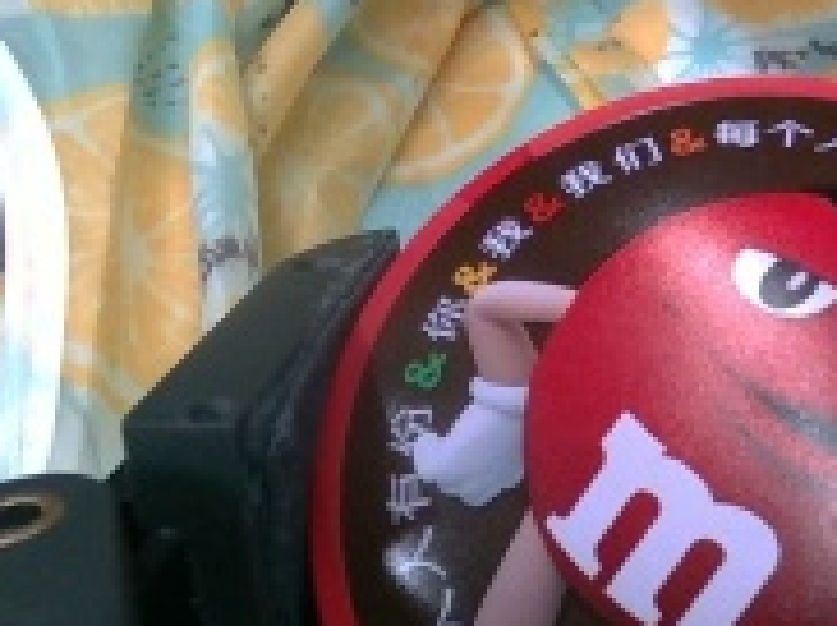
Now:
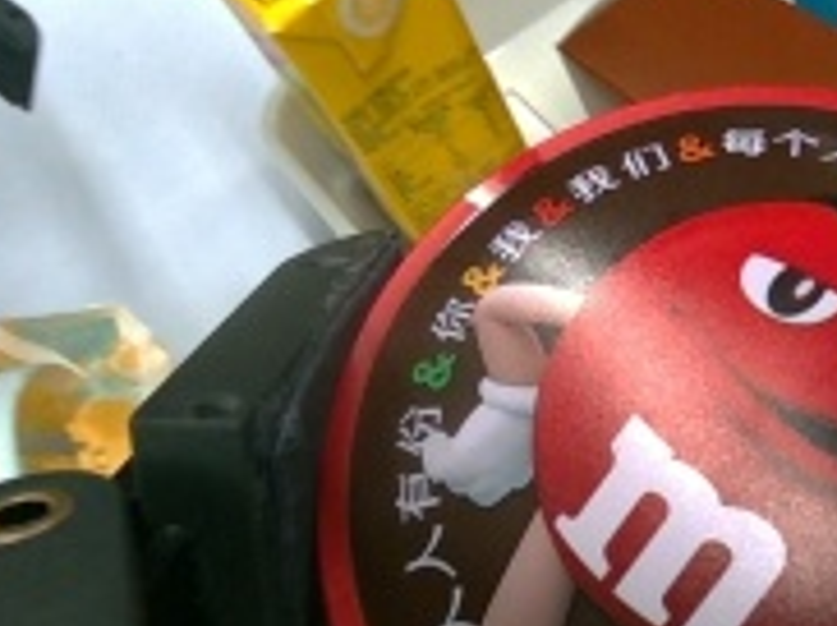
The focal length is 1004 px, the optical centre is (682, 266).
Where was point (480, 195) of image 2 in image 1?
moved
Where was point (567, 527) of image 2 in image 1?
moved
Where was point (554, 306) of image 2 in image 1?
moved
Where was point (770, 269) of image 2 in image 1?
moved
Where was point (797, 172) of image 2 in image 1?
moved
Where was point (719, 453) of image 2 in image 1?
moved
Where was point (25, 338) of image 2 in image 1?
out of view
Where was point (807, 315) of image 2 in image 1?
moved
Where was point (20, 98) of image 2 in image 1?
out of view
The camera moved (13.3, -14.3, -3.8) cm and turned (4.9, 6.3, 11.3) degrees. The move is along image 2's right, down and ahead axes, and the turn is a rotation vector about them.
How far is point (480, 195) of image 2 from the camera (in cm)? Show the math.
Same point in image 1: it moved, so can't triangulate
Estimated depth: about 8.5 cm
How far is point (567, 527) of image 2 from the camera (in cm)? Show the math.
Same point in image 1: it moved, so can't triangulate
Estimated depth: about 7.2 cm
